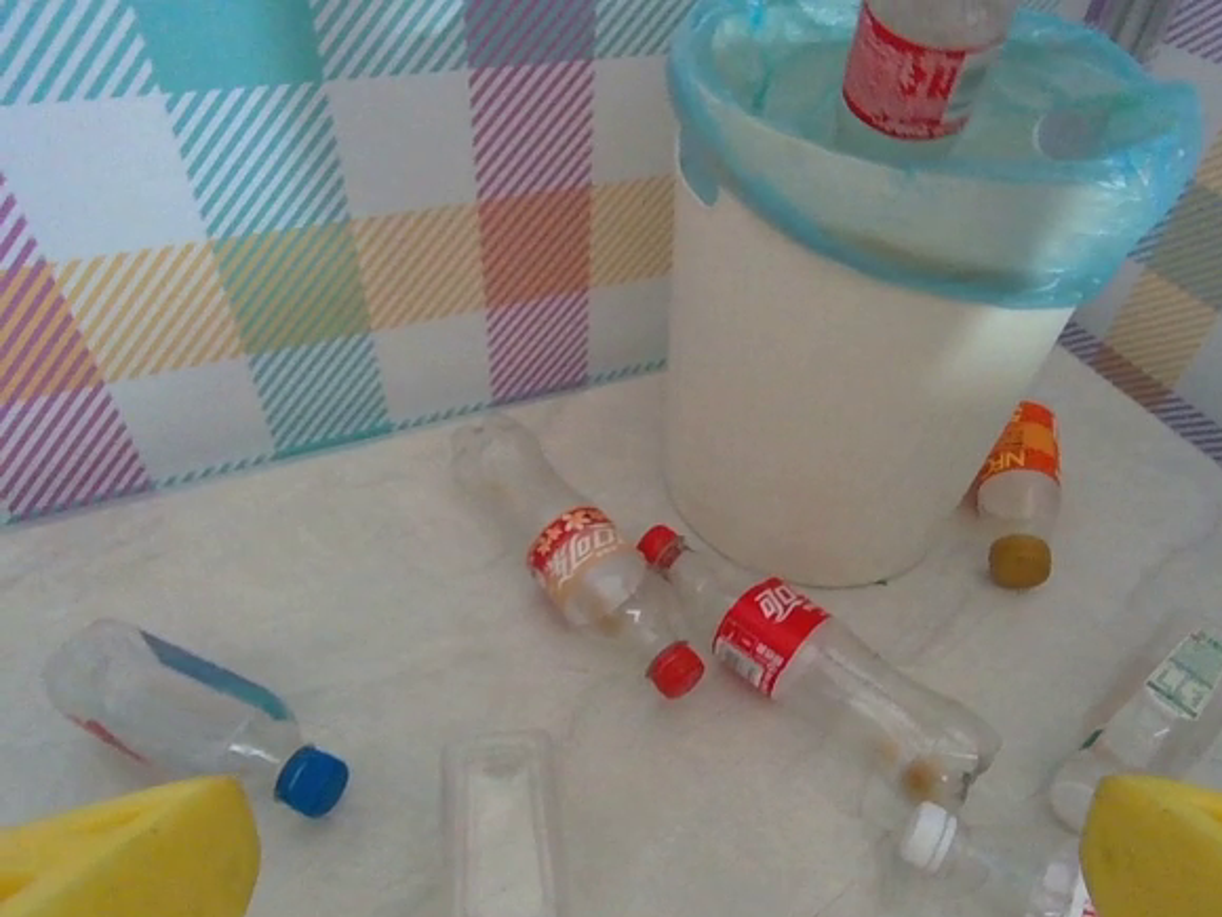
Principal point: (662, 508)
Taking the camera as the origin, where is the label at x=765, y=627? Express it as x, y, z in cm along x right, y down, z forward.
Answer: (6.0, 6.8, 47.8)
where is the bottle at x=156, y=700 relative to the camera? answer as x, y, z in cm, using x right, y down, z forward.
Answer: (-26.0, 9.9, 42.2)
